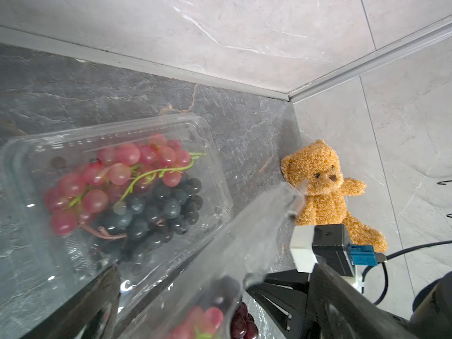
(1) What's the sideways correction so the jaws line up with the teddy bear @ <312, 164>, in inches? Positive means right.
Solution: 8.6
(2) What's the approach-axis offset to the teddy bear @ <312, 164> from the fingertips, in inches?
Solution: 13.4
